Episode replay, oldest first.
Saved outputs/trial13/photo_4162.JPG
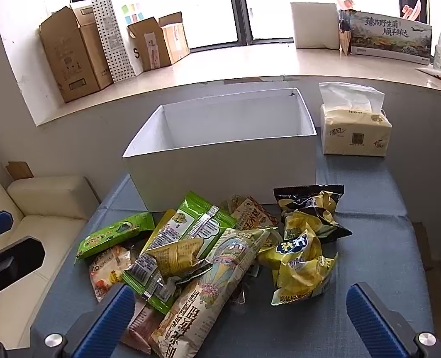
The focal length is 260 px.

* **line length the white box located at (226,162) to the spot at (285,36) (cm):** 89.0
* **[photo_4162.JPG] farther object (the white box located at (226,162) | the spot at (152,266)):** white box located at (226,162)
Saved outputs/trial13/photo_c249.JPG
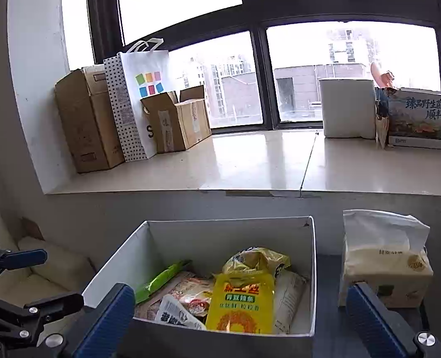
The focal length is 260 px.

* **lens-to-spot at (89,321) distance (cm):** 7.6
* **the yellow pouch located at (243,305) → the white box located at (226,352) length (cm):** 7.4
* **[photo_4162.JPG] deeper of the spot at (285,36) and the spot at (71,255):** spot at (285,36)
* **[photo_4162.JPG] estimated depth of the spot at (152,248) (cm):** 30.1
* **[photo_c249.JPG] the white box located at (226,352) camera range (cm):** 21.2
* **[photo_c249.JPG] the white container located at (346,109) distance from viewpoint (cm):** 65.4
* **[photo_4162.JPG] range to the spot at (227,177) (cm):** 37.6
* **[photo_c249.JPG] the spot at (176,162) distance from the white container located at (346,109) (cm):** 52.0
